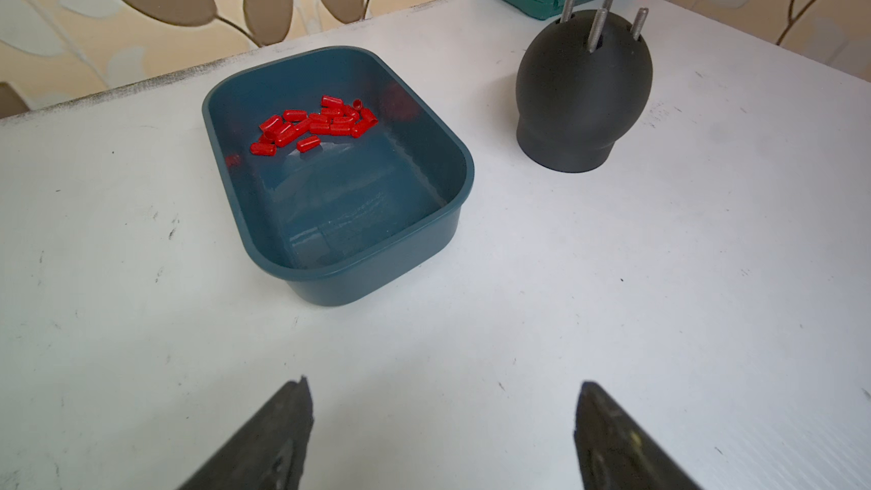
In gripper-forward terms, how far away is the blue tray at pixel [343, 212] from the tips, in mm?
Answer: 207
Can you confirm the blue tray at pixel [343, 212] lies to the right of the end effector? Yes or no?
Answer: no
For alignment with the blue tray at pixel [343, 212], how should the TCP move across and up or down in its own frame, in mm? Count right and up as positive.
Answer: (-89, -54)
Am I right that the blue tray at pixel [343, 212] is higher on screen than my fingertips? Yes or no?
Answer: yes
